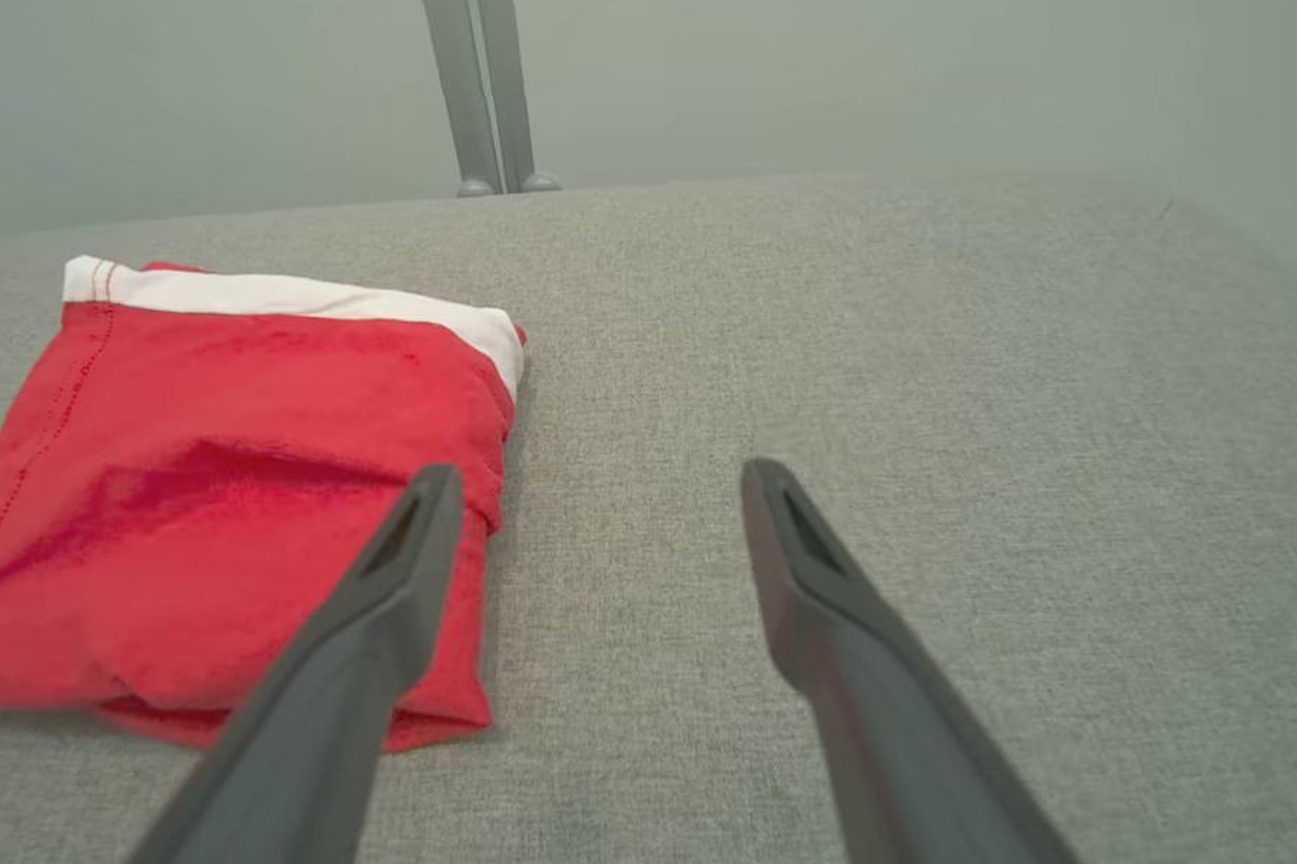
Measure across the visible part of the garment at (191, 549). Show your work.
True size ≈ 14.9 cm
Opposite edges: (173, 739), (218, 275)
Apparent size = √((218 - 173)² + (739 - 275)²) = 466 px
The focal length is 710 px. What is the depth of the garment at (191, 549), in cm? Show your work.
Depth = focal length · true size / apparent size = 710 · 14.9 / 466 = 22.7 cm
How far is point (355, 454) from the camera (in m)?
0.20
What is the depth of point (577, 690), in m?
0.20
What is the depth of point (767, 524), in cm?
9.6
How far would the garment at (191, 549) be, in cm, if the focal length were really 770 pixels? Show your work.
Depth = focal length · true size / apparent size = 770 · 14.9 / 466 = 24.6 cm
